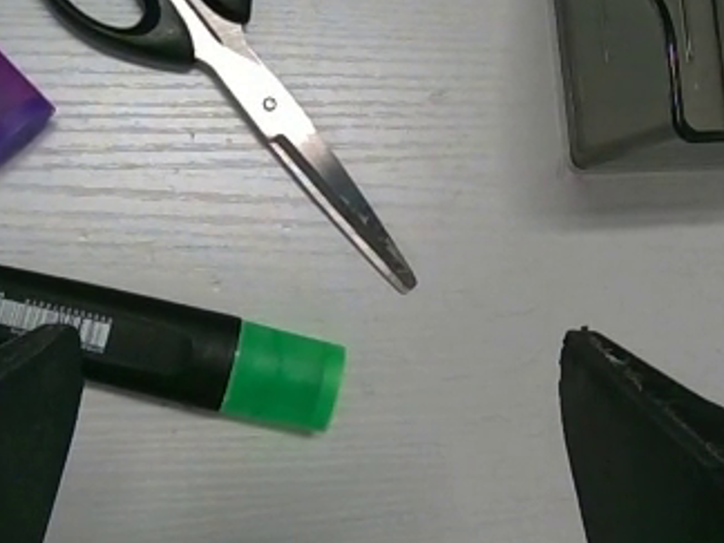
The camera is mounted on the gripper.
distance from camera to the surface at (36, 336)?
13.6cm

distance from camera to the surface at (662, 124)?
24.1cm

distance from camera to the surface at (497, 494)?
28.0cm

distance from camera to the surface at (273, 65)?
26.9cm

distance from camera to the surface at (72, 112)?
25.0cm

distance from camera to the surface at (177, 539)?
25.2cm

